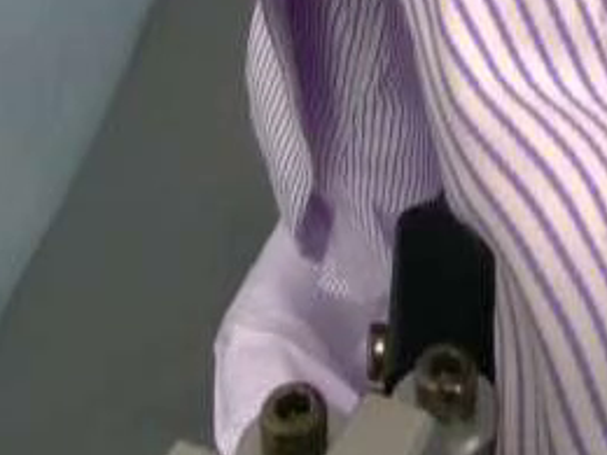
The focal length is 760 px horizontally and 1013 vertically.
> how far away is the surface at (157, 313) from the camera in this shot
Somewhere near 51.0 centimetres.
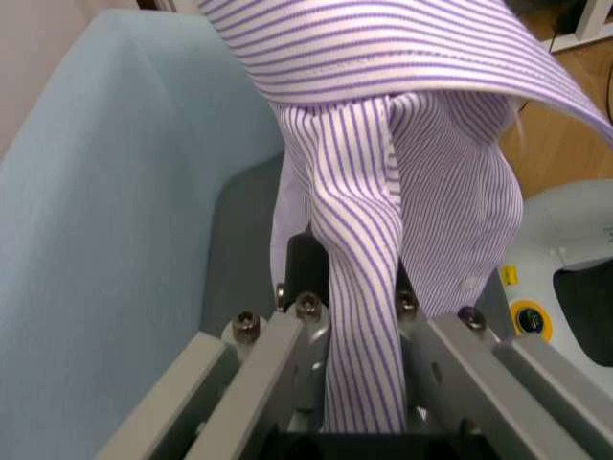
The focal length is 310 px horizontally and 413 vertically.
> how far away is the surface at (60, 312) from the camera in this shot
Somewhere near 39.2 centimetres.
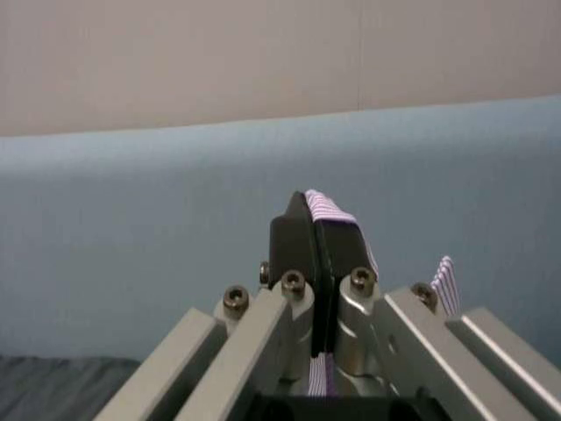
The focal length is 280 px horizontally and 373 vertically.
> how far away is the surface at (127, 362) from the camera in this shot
Somewhere near 59.7 centimetres.
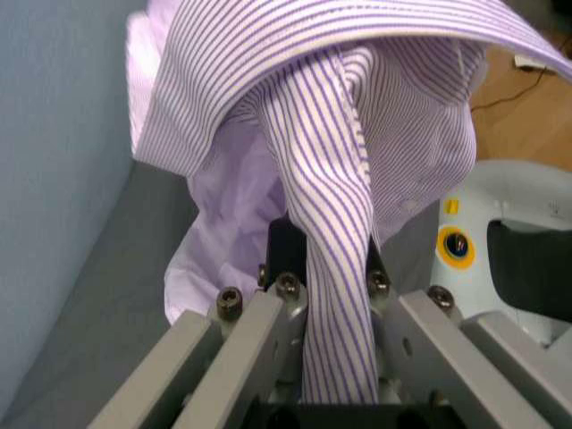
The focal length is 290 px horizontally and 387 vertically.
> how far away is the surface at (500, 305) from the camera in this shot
Somewhere near 59.0 centimetres.
